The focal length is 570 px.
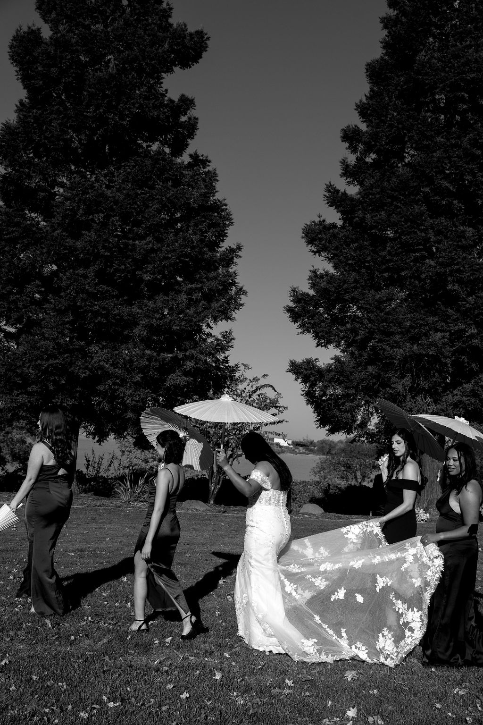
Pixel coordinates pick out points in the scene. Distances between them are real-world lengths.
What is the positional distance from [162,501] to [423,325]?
16.2 metres

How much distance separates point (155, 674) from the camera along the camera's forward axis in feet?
17.2

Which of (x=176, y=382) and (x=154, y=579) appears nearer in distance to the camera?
(x=154, y=579)

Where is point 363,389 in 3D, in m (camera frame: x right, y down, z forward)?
(4.63, 1.01, 21.77)

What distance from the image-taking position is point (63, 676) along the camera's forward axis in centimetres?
505

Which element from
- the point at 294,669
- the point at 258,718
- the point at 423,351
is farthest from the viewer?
the point at 423,351

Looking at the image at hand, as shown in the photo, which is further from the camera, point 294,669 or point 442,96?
point 442,96

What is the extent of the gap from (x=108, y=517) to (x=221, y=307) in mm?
8996

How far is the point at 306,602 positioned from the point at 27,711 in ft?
9.74

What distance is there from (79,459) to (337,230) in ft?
78.7

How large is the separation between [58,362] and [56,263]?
13.0 ft

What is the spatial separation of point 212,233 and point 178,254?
6.19 ft

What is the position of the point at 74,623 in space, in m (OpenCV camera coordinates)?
(-1.90, 2.97, 6.52)

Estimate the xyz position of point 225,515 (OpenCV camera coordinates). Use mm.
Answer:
(-520, 5037, 18859)

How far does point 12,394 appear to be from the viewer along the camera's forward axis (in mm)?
20156

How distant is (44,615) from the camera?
6680 millimetres

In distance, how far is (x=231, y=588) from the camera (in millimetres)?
8805

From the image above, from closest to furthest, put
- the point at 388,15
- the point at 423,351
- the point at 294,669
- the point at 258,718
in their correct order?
1. the point at 258,718
2. the point at 294,669
3. the point at 423,351
4. the point at 388,15

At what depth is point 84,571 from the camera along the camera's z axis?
9.29 metres

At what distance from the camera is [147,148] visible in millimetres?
22672

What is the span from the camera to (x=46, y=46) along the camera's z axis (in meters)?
21.6

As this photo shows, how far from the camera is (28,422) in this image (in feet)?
69.4

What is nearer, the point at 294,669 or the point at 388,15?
the point at 294,669
